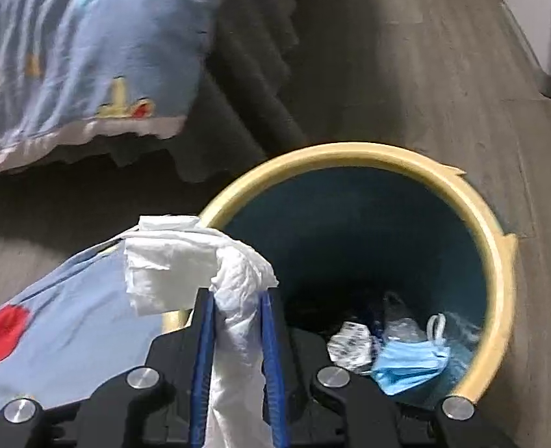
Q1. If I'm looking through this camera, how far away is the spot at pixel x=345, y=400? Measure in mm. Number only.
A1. 72

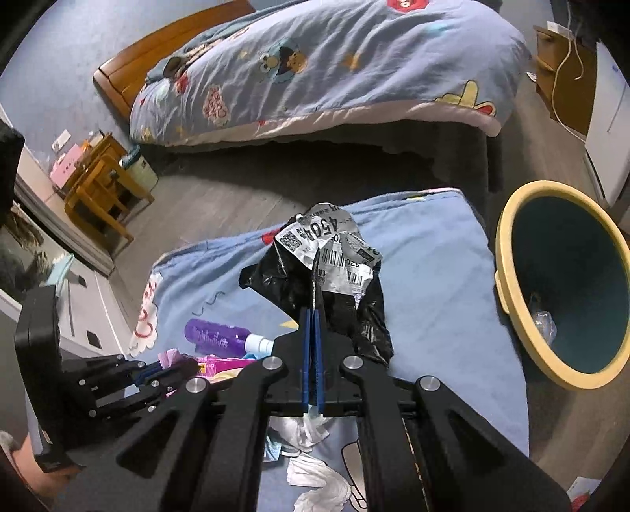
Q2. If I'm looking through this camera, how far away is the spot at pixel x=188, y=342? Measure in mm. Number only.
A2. 278

